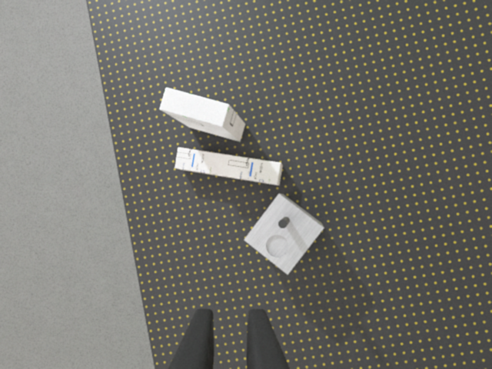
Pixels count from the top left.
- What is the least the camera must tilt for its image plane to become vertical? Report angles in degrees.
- approximately 81 degrees
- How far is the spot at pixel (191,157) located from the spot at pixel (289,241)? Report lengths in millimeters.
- approximately 158 mm
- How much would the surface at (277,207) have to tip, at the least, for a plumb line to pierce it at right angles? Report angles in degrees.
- approximately 0 degrees
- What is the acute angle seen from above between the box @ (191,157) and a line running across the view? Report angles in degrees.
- approximately 9 degrees
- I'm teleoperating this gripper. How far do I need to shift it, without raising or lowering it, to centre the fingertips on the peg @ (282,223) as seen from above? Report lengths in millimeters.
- approximately 13 mm
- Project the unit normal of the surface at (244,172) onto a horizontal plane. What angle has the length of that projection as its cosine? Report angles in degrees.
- approximately 90 degrees
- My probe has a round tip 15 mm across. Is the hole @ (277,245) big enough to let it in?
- yes
